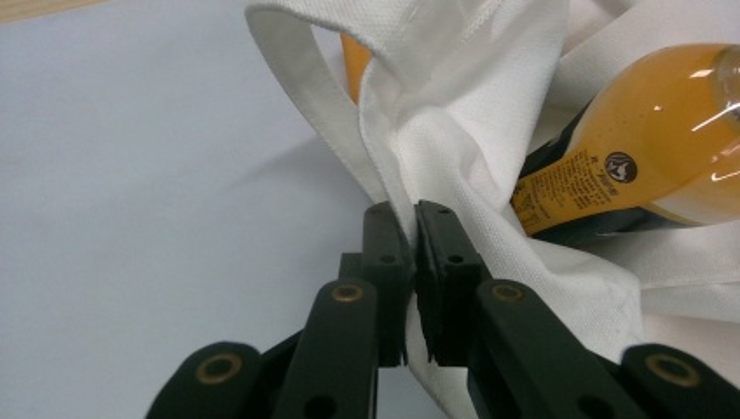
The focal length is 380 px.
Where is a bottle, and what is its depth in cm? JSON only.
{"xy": [650, 144], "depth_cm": 11.3}
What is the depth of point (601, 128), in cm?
12.7
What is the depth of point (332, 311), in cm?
6.7
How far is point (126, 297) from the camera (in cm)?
18.5
